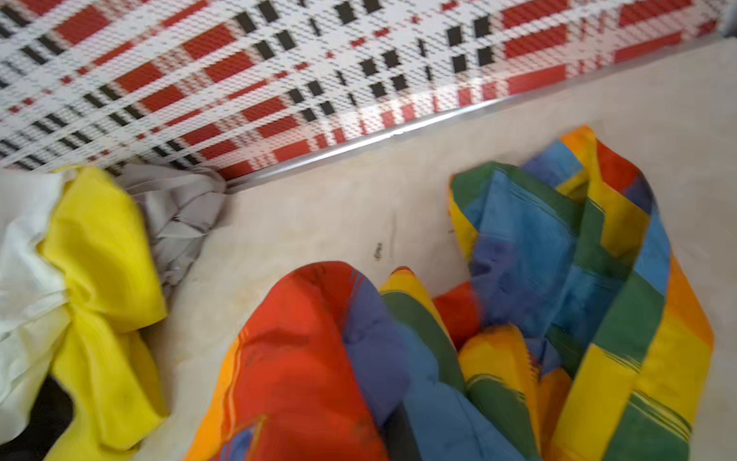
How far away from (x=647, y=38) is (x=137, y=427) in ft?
2.127

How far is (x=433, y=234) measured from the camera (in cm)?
32.6

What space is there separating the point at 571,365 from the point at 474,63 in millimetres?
324

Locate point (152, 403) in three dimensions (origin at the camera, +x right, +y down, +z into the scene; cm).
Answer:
(-21.7, 16.1, 33.7)

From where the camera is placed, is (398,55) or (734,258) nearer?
(734,258)

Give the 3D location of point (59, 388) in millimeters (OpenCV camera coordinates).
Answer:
(-343, 163, 375)

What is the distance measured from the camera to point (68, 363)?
0.351 metres

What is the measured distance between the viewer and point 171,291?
0.440 meters

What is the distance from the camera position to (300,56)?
393 mm

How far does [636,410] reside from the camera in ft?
0.566

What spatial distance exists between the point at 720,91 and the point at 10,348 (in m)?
0.713

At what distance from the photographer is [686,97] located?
0.292 metres

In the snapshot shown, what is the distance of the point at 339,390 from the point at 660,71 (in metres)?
0.428

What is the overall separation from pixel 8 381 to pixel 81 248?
0.426ft

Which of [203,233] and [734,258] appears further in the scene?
[203,233]

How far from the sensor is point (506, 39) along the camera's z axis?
359 mm

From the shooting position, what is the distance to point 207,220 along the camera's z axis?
43.4cm

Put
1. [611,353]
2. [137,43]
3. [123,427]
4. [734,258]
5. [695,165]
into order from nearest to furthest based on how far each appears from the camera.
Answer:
[611,353] → [734,258] → [695,165] → [123,427] → [137,43]

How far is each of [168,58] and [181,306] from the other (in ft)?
0.944

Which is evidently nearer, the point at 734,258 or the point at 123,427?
the point at 734,258

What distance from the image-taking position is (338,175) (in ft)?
1.391

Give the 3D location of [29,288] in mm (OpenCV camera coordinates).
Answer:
(-351, 55, 346)

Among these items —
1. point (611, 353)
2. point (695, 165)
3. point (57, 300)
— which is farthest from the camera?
point (57, 300)
